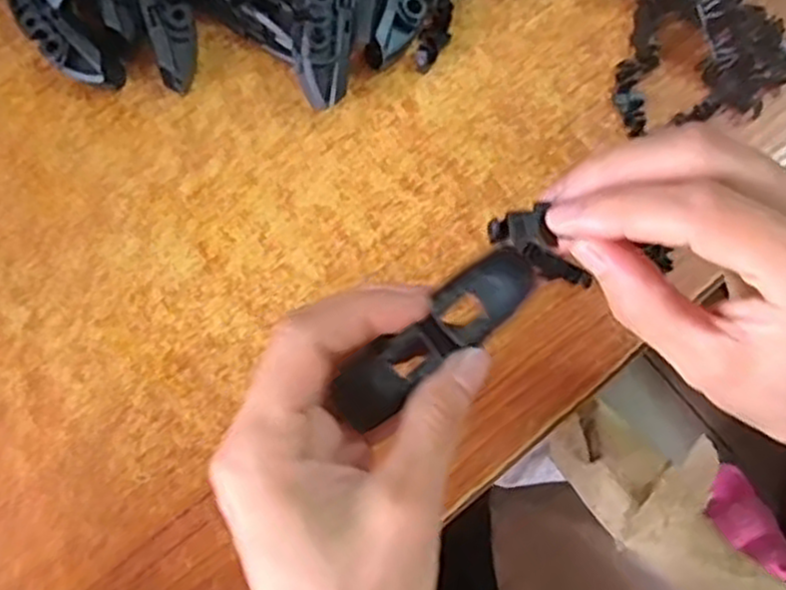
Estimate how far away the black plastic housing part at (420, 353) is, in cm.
23.9
